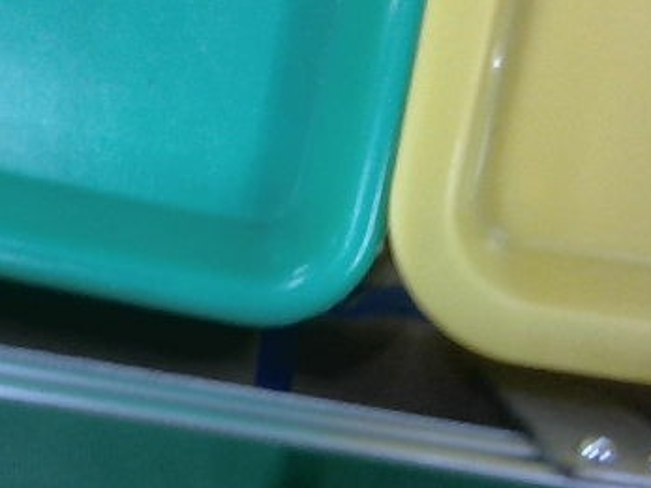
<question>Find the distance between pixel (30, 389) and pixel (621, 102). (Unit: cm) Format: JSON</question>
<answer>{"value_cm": 15.6}</answer>
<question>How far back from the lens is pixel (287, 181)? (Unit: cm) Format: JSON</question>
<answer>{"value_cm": 22.3}</answer>
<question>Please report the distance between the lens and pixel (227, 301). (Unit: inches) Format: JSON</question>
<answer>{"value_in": 8.1}</answer>
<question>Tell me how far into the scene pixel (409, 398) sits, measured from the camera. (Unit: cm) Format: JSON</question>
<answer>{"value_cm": 23.7}</answer>
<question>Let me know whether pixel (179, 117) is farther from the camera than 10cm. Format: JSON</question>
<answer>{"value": true}</answer>
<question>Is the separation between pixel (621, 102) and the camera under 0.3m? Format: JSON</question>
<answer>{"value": true}</answer>
